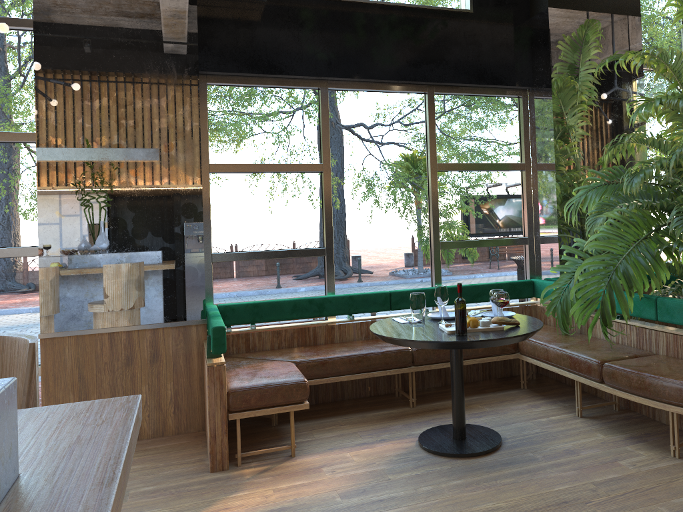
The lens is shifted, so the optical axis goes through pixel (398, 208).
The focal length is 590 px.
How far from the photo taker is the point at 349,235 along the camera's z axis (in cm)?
503

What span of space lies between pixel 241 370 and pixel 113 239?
4.10 feet

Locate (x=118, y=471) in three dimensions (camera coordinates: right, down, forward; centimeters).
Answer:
(-43, 41, 91)

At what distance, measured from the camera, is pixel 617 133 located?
5.48m

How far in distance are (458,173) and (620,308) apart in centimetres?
185

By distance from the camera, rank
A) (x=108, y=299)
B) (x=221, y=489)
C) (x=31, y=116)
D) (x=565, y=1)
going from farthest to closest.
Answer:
(x=565, y=1) > (x=31, y=116) > (x=108, y=299) > (x=221, y=489)

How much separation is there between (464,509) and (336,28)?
3680mm

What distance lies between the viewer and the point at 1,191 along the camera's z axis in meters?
4.19

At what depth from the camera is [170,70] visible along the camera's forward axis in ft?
13.7

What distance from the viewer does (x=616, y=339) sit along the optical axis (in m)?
4.38

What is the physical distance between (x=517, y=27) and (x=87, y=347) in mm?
4391

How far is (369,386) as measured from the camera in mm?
4840

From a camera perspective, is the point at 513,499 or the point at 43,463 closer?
the point at 43,463

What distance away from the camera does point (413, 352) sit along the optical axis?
14.7ft

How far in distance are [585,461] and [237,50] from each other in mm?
3766

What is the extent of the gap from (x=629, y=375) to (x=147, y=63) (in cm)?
378

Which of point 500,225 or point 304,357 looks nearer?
point 304,357

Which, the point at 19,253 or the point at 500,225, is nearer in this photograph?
the point at 19,253

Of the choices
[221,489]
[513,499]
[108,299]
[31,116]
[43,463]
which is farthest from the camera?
[31,116]

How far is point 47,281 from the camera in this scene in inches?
153

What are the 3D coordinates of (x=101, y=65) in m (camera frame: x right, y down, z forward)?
(-2.02, -0.98, 4.03)

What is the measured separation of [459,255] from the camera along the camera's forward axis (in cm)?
537

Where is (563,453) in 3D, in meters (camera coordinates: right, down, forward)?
(0.99, 1.46, 3.53)
